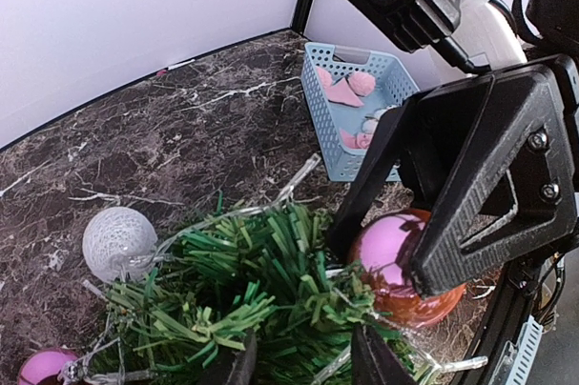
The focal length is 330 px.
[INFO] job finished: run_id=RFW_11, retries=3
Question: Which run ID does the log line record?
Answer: RFW_11

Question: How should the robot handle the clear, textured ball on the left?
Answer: Gently, with a light grip.

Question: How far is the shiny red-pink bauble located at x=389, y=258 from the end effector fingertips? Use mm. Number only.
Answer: 39

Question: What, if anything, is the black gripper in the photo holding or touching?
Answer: It has its jaws around a shiny, reddish round ornament.

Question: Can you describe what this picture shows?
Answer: A black robot gripper reaches around a shiny ornament beside artificial green foliage on a dark marbled surface, with a light blue basket of pink items behind.

